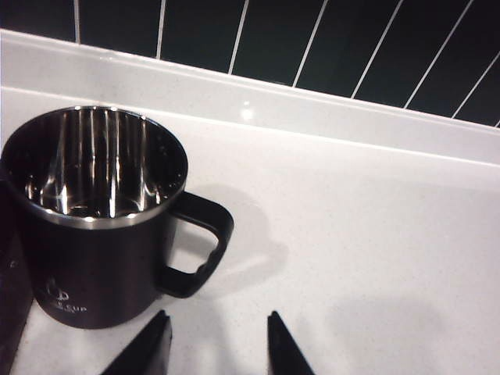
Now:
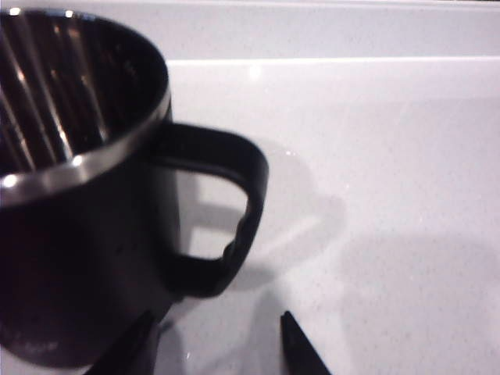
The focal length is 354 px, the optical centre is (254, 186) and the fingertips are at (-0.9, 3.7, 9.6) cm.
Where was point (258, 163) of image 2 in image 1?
[228, 222]
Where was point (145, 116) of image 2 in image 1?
[175, 191]
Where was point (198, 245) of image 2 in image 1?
[178, 261]
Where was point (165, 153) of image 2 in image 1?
[178, 210]
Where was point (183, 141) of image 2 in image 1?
[189, 204]
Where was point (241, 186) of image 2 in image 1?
[215, 234]
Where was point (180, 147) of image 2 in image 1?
[187, 208]
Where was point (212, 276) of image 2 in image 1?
[187, 282]
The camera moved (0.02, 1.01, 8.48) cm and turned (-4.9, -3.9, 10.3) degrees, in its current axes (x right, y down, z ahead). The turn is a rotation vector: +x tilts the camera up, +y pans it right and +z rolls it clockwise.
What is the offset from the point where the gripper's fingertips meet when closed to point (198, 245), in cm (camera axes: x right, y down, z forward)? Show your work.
In image 1: (178, 261)
Lens distortion: small, but the point shifts too little to triangulate reliably
Estimated depth ≈ 19.4 cm
Right of the camera = (x - centre x) * depth / focal length = (198 - 254) * 19.4 / 354 = -3.1 cm
Down from the camera = (y - centre y) * depth / focal length = (245 - 186) * 19.4 / 354 = 3.2 cm
From the fingertips = (right, down, depth) - fingertips = (-3.1, 3.2, 19.4) - (-0.9, 3.7, 9.6) = (-2.2, -0.5, 9.8) cm
If I closed now, would that point be between the fingertips? no
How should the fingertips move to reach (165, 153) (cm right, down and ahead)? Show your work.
In image 1: (178, 210)
Lens distortion: small
Without the rotation = (178, 210) rotated by (4.9, 3.9, -10.3) degrees = (206, 191)
Shift in x = 206 - 165 = 41 px
Pixels from centre = 206 - 254 = -48 px
Depth = (focal length * move right - pixels from centre * move ahead) / shift = (354 * 0.02 - (-48) * 8.48) / 41 = (7.08 - (-407.04)) / 41 = 414.12 / 41 = 10.1 cm
Right of the camera = (x - centre x) * depth / focal length = (165 - 254) * 10.1 / 354 = -2.5 cm
Down from the camera = (y - centre y) * depth / focal length = (153 - 186) * 10.1 / 354 = -0.9 cm
From the fingertips = (right, down, depth) - fingertips = (-2.5, -0.9, 10.1) - (-0.9, 3.7, 9.6) = (-1.6, -4.6, 0.5) cm
If I closed now, would that point be between the fingertips? no
